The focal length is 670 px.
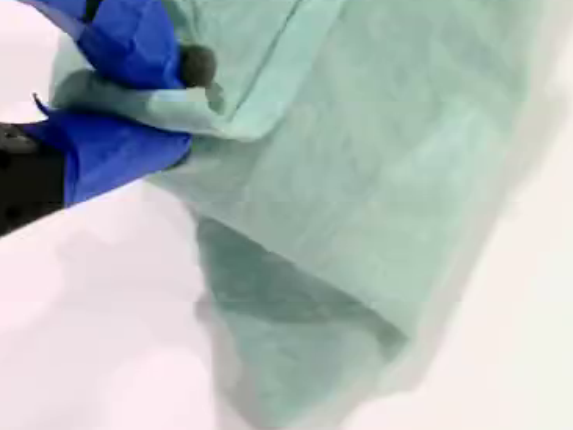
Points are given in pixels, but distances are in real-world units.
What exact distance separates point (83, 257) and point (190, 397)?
0.248 feet

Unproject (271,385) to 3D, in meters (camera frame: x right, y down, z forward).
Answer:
(-0.005, 0.054, 0.206)

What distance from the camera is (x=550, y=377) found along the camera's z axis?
0.603 ft

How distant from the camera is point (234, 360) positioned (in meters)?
0.215

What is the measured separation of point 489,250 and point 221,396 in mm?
92

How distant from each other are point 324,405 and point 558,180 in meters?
0.097

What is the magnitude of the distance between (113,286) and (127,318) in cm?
1.5

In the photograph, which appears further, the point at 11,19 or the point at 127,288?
the point at 11,19

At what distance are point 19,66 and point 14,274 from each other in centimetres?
12.2

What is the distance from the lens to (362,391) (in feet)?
0.650

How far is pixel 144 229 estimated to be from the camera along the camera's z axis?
0.250 metres

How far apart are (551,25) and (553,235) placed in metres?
0.081

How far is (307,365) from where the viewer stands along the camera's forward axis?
20.3 cm

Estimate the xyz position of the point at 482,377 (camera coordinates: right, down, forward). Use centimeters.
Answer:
(5.1, 4.6, 18.9)

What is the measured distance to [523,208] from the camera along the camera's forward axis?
202 millimetres

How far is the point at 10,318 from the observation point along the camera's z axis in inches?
10.09

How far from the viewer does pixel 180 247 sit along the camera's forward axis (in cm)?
24.1

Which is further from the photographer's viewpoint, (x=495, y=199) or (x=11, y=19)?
(x=11, y=19)

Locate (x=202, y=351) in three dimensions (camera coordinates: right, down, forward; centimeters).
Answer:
(-2.7, 4.7, 22.0)

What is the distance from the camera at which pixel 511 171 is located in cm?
20.8
